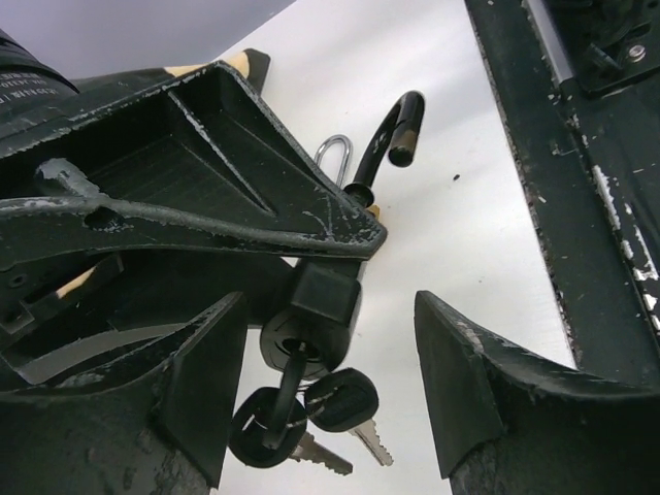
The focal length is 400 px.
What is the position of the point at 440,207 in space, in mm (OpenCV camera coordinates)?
(85, -32, 327)

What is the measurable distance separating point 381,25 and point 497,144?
0.215 meters

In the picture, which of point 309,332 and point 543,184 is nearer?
point 309,332

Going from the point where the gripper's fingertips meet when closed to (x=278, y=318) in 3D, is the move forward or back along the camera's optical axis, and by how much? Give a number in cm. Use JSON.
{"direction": "back", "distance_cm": 2.9}

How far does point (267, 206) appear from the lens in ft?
0.394

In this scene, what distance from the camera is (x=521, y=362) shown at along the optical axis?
8.1cm

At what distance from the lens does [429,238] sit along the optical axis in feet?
1.061

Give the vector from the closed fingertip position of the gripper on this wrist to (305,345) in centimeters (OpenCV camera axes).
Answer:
(-0.7, 1.2, -2.2)

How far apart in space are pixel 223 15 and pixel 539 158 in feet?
1.831

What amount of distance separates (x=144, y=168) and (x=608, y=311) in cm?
26.5

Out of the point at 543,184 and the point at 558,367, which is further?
the point at 543,184

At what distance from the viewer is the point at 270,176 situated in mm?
127

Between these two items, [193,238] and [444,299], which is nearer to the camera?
[193,238]

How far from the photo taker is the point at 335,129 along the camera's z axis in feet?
1.386

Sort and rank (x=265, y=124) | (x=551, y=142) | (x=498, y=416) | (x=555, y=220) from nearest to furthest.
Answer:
(x=498, y=416) < (x=265, y=124) < (x=555, y=220) < (x=551, y=142)

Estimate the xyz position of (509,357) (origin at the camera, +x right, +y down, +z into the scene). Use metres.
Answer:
(0.037, 0.023, 0.085)

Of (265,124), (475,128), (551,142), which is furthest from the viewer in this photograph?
(475,128)

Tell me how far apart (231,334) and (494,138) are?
27.7 centimetres

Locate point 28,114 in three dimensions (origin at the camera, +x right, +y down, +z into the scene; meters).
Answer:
(-0.078, -0.033, 0.101)

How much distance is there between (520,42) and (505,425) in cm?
37.1

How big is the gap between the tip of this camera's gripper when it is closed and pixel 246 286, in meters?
0.040

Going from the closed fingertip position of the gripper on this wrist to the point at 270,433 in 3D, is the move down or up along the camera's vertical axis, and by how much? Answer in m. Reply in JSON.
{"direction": "down", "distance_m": 0.035}

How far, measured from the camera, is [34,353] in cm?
13.7

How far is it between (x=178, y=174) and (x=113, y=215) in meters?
0.026

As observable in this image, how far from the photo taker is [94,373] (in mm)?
78

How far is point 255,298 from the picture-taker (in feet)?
0.543

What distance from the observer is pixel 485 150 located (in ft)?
1.055
